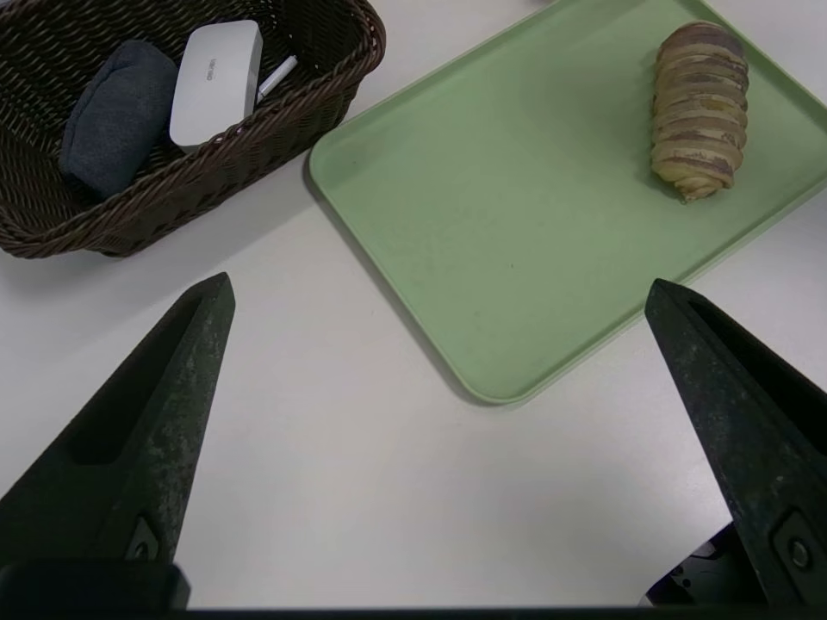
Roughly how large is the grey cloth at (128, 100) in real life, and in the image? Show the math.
Actual span ~ 12.5 cm
Endpoints: (80, 185), (158, 50)
Span in the image = sqrt((158 - 80)**2 + (185 - 50)**2) = 156 px
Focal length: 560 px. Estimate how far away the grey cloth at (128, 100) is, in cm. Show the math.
Distance = focal length * actual span / span in the image = 560 * 12.5 / 156 = 44.9 cm
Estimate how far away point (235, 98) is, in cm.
42.7
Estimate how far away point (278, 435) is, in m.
0.40
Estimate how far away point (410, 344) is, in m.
0.42
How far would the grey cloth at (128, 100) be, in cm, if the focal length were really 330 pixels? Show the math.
Distance = focal length * actual span / span in the image = 330 * 12.5 / 156 = 26.4 cm
